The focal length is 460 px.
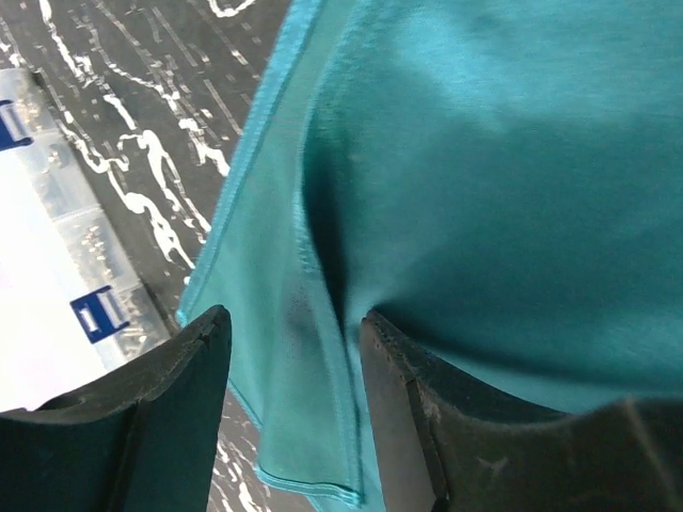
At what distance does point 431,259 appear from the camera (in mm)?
126

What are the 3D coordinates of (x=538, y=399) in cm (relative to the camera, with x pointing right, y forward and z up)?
(5.1, 12.4, -3.7)

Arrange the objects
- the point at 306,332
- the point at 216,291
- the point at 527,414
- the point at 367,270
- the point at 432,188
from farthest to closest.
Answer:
1. the point at 216,291
2. the point at 306,332
3. the point at 367,270
4. the point at 432,188
5. the point at 527,414

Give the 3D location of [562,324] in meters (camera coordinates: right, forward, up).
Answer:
(0.051, 0.110, -0.016)

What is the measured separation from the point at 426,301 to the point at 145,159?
0.151m

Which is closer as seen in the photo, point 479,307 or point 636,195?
point 636,195

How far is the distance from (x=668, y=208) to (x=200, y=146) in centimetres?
14.8

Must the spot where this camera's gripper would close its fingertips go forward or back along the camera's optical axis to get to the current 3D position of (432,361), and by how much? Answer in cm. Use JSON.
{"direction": "back", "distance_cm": 4.8}

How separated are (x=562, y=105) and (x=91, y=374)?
0.279 m

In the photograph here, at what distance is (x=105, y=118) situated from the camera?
8.72 inches

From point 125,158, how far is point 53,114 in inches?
3.30

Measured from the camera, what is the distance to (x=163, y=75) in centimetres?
17.3

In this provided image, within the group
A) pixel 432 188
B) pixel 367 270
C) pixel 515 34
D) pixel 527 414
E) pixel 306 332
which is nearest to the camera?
pixel 527 414

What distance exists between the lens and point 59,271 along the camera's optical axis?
24.3 cm

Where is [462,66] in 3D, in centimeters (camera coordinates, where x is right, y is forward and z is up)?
(2.5, 10.0, 4.0)

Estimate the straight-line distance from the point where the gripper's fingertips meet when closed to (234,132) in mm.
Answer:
67

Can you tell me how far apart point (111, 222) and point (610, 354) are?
0.262m

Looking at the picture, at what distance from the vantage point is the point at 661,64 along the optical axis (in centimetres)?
7.6

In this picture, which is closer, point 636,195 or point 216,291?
point 636,195

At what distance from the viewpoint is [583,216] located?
98 mm

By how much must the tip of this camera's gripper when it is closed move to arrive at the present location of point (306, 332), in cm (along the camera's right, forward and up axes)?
(0.2, 2.5, -1.0)

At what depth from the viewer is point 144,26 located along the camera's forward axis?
16.9 cm

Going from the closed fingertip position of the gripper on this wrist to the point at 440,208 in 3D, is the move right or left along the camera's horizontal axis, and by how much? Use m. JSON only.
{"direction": "right", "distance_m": 0.040}

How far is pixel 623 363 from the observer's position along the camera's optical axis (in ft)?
0.344

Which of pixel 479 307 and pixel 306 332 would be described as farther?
pixel 306 332

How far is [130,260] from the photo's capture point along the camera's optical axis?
0.894 feet

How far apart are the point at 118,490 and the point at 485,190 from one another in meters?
0.092
